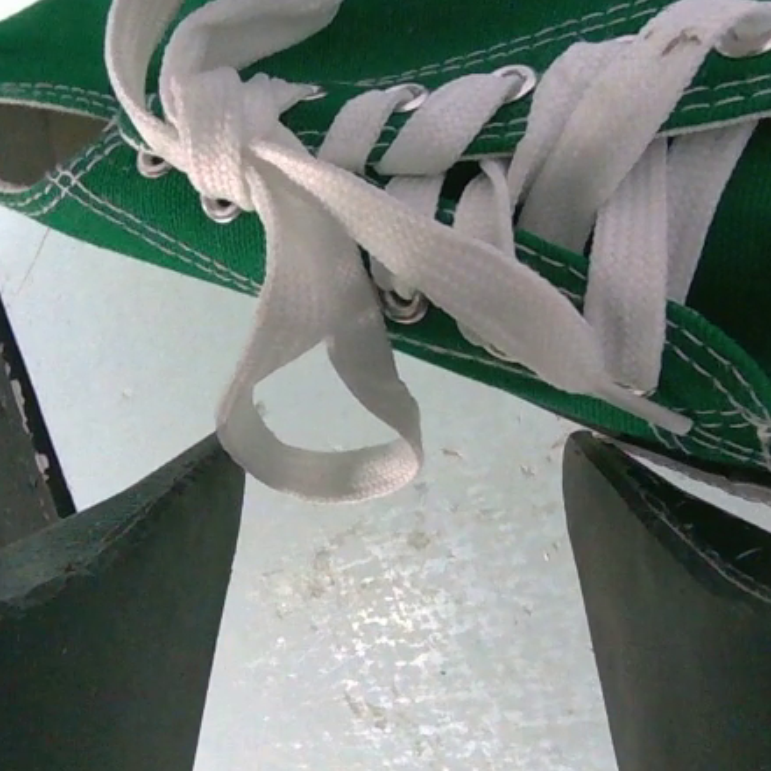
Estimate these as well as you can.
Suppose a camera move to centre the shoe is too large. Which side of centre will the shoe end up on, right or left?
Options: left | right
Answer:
left
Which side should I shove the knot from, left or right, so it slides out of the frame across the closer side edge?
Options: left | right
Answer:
right
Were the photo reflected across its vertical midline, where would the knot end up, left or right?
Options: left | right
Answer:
right
